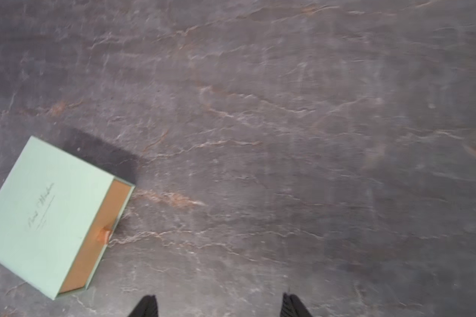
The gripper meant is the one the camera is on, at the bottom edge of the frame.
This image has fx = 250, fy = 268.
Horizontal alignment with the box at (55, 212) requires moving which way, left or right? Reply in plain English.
For alignment with the box at (55, 212), the direction of travel is left.
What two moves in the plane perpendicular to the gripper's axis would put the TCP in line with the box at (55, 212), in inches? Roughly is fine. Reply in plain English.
In the gripper's frame, pointing the fingers straight at the box at (55, 212) calls for a shift of 5 in to the left and 1 in down.
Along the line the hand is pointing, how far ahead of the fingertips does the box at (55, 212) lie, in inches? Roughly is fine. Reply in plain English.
Moving straight along its axis, the tool tip reaches the level of the box at (55, 212) after 4 in.
